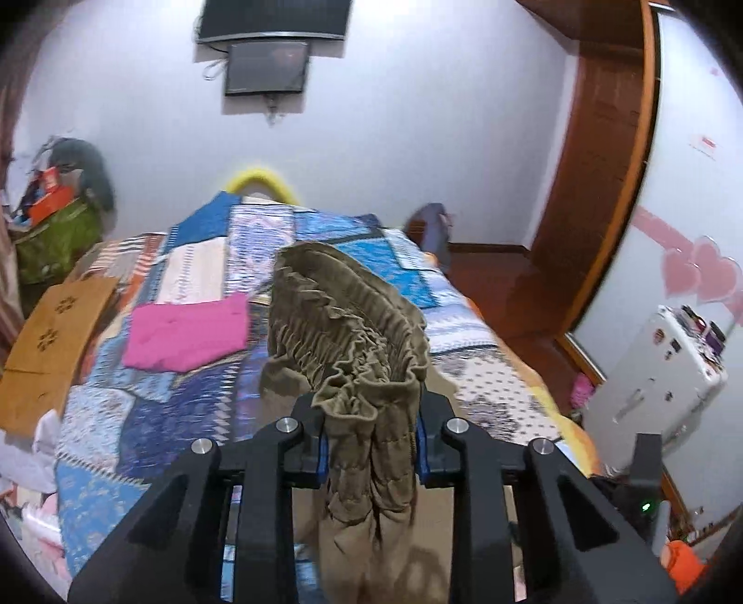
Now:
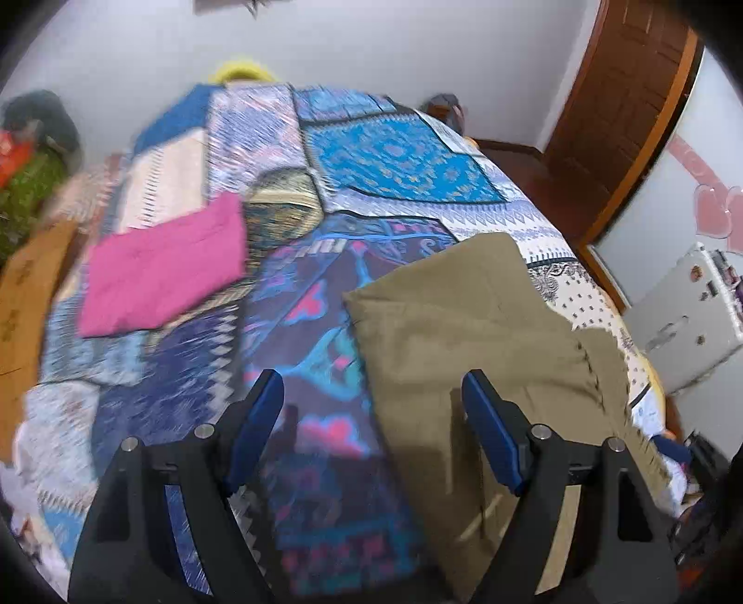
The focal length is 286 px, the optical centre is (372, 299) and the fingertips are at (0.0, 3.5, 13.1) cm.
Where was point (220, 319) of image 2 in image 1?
[227, 371]
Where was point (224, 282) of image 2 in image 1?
[231, 350]
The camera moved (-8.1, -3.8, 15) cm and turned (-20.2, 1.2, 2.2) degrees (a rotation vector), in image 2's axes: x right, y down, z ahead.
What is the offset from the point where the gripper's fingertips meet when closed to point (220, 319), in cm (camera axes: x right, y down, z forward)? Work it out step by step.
Match in image 1: (227, 371)
Lens distortion: too large to triangulate
Depth ≈ 19.4 cm
Right of the camera ≈ -11.5 cm
Down from the camera ≈ 1.5 cm
From the fingertips = (right, down, depth) - fingertips = (-11.5, 1.5, 19.4) - (0.0, 3.5, 13.1) = (-11.5, -2.0, 6.3) cm
Would closing now pinch that exact spot? no
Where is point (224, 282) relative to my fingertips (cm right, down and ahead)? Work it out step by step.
Match in image 1: (231, 350)
Lens distortion: too large to triangulate
Depth ≈ 24.1 cm
Right of the camera ≈ -13.9 cm
Down from the camera ≈ -1.6 cm
From the fingertips = (right, down, depth) - fingertips = (-13.9, -1.6, 24.1) - (0.0, 3.5, 13.1) = (-13.9, -5.1, 11.0) cm
Would closing now pinch that exact spot? no
